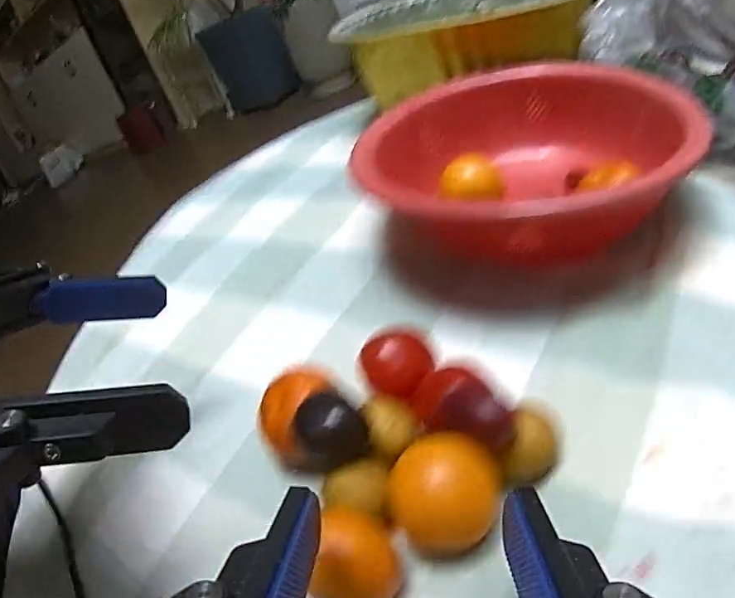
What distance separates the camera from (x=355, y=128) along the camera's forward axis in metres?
0.467

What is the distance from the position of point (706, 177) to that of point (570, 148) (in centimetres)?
9.2

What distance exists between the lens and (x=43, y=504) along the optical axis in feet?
0.766

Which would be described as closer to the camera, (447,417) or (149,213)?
(447,417)

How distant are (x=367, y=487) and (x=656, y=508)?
0.098 m

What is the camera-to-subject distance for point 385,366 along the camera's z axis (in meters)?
0.193

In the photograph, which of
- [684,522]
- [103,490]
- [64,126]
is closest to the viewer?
[684,522]

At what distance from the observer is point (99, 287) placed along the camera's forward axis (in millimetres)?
192

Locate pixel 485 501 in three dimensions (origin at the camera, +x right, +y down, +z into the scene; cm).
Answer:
(3.5, 6.0, 13.9)

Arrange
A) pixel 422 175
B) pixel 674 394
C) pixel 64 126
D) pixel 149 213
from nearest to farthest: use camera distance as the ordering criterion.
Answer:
pixel 674 394 < pixel 422 175 < pixel 149 213 < pixel 64 126

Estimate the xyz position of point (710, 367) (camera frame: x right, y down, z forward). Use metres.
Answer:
(0.134, 0.023, 0.166)

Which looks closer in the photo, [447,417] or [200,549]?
[447,417]

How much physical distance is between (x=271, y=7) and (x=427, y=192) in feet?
7.345

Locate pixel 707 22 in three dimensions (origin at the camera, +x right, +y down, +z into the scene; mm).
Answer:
(256, -232, 292)

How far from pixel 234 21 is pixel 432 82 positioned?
7.231ft

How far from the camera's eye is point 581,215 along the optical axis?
0.193 metres

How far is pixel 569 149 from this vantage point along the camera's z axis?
309 millimetres

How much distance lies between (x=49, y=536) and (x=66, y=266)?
2.069 m

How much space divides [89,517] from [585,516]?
9.12 inches

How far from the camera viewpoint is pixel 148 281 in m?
0.205

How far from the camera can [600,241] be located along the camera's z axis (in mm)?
217

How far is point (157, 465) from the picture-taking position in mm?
227

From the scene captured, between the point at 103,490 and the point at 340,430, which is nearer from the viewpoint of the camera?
the point at 340,430
